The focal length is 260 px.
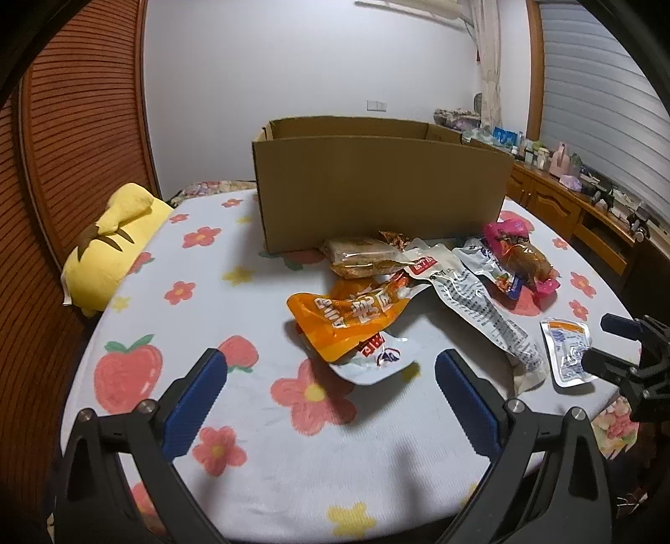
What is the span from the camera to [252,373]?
0.164m

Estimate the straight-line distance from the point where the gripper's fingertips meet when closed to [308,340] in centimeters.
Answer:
6.1

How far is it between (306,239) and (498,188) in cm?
24.5

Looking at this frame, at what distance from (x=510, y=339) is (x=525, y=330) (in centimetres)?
5.5

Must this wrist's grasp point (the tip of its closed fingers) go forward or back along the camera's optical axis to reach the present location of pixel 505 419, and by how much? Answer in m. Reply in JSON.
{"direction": "back", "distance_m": 0.073}

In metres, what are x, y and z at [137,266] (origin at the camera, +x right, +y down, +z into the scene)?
(-0.249, -0.013, 0.258)

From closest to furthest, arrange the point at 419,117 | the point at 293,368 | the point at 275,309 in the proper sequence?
the point at 293,368, the point at 275,309, the point at 419,117

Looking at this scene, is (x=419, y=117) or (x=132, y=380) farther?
(x=419, y=117)

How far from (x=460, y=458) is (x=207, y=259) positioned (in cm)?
29.9

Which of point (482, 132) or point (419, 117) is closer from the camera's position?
point (482, 132)

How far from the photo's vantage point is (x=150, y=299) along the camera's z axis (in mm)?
215

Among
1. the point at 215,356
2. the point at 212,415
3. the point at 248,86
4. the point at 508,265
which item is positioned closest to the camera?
the point at 215,356

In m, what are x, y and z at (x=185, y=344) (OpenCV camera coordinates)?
(-0.120, 0.054, 0.179)

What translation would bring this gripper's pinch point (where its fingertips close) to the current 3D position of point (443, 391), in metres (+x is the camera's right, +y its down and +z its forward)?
(0.050, 0.017, -0.030)

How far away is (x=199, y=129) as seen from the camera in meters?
1.607

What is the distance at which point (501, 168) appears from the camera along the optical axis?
0.241m

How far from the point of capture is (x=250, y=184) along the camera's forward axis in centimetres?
128.5

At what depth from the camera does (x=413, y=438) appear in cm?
12.9

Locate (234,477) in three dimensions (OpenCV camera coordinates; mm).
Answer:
(-57, 116, 107)

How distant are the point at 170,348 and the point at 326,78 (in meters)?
2.113

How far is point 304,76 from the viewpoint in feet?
4.980

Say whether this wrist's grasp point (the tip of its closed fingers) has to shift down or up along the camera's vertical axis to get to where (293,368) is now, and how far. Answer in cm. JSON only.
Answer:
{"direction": "down", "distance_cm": 2.9}

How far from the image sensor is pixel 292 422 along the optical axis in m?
0.139

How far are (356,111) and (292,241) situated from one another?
2001 mm

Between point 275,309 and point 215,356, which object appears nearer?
point 215,356

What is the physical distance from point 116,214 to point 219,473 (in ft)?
2.023

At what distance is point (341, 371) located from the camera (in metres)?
0.145
